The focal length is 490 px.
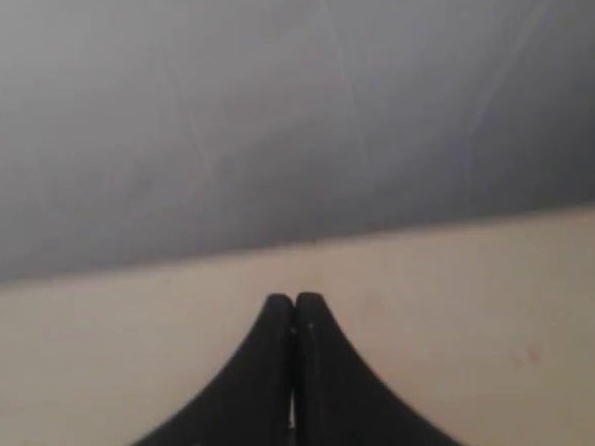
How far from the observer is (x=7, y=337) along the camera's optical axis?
20.79 inches

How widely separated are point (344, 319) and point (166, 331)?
17.6 cm

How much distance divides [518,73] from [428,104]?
0.325 feet

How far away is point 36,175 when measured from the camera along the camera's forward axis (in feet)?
2.137

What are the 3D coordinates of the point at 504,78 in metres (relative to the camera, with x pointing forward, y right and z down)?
(0.548, 0.229, -0.160)

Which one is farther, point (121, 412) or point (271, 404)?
point (121, 412)

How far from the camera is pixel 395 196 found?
652mm

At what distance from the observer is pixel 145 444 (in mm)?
63

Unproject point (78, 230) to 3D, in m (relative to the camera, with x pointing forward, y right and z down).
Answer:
(0.708, -0.310, 0.010)

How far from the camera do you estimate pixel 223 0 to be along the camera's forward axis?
1.652 ft

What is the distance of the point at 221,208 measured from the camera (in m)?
0.675

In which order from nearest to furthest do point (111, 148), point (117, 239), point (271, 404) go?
point (271, 404) → point (111, 148) → point (117, 239)

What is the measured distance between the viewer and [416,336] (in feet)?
1.444

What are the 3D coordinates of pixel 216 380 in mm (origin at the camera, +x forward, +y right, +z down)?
(81, -13, 25)

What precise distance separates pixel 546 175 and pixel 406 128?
19.2 centimetres

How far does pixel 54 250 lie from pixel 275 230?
329 millimetres

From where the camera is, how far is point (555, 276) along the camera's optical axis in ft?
1.517

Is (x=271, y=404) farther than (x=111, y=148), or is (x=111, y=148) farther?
(x=111, y=148)

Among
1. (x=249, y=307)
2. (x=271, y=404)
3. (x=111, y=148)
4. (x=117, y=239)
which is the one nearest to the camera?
(x=271, y=404)

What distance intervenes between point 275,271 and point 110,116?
278 mm

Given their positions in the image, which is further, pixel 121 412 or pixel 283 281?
pixel 283 281

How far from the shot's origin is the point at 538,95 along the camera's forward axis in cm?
55.9

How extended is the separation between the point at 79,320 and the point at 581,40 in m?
0.603
